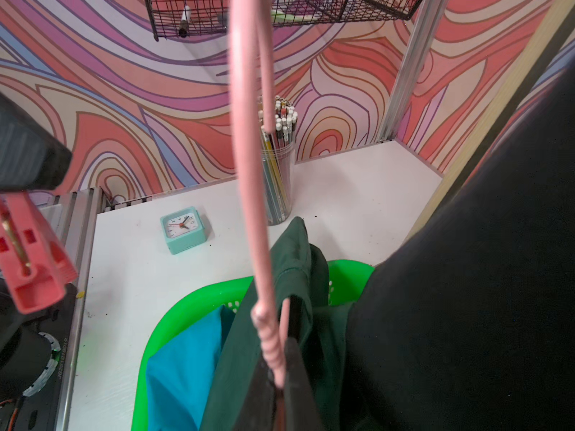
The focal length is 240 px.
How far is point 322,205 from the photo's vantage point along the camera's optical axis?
1.583 ft

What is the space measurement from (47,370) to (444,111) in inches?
31.16

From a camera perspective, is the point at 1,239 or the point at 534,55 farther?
the point at 534,55

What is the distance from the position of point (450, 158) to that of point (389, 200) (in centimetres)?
20.6

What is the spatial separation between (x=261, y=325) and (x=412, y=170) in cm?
59.9

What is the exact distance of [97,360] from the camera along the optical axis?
11.52 inches

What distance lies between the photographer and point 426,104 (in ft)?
1.940

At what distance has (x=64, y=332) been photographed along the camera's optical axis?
0.304 metres

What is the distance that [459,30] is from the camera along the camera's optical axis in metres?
0.488

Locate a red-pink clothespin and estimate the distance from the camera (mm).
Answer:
[23, 253], 87 mm

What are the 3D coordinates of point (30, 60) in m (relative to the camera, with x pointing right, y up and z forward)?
(-0.368, 0.206, 0.334)

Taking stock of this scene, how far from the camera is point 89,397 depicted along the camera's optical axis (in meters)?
0.269

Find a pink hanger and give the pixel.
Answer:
(247, 149)

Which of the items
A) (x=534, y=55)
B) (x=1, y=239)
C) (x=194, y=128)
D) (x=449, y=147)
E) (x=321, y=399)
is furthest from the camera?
(x=449, y=147)

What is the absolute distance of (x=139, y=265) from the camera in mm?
378

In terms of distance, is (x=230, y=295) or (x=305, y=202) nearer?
(x=230, y=295)

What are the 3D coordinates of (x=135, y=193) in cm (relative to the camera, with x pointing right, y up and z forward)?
(-33.8, 4.5, 52.8)

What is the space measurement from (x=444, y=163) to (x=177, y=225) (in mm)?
602

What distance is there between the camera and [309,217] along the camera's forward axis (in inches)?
18.13
